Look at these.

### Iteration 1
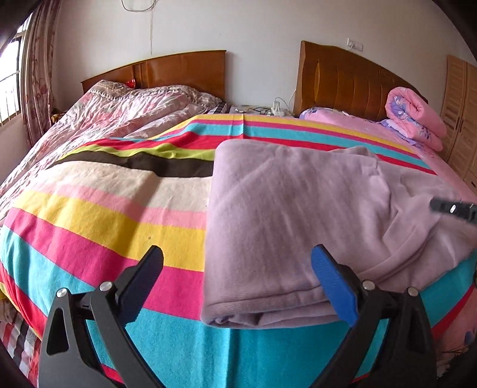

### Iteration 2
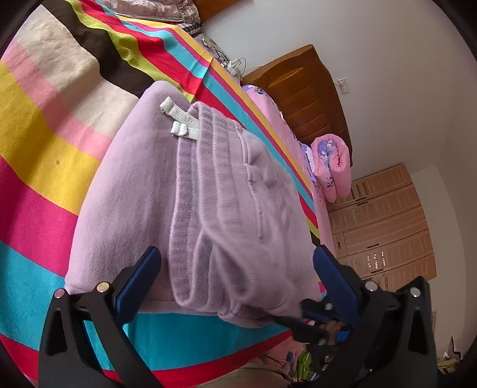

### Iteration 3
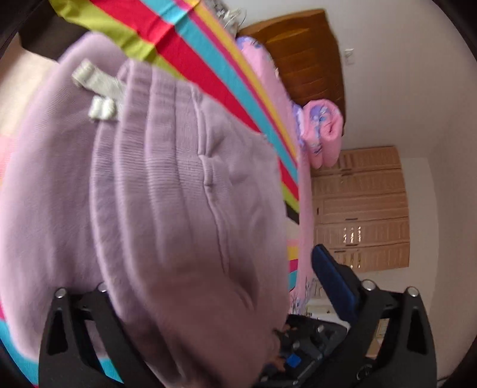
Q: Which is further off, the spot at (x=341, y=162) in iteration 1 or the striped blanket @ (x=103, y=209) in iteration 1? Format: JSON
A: {"value": "spot at (x=341, y=162) in iteration 1"}
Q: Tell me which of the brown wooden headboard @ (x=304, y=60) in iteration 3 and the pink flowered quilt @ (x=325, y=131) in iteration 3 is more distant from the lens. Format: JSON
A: {"value": "pink flowered quilt"}
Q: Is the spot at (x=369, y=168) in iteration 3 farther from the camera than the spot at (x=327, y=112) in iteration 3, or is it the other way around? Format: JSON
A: {"value": "spot at (x=369, y=168) in iteration 3"}
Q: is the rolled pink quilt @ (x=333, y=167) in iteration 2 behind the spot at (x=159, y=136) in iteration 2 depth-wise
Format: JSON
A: {"value": true}
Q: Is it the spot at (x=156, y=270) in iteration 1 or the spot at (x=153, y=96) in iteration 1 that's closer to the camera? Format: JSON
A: {"value": "spot at (x=156, y=270) in iteration 1"}
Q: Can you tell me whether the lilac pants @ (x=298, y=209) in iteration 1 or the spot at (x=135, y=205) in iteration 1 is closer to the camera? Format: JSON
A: {"value": "lilac pants @ (x=298, y=209) in iteration 1"}
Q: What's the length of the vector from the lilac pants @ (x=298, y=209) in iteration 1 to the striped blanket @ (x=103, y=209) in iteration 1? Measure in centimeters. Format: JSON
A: {"value_cm": 20.9}
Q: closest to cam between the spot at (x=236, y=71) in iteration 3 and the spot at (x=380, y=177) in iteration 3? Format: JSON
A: {"value": "spot at (x=236, y=71) in iteration 3"}
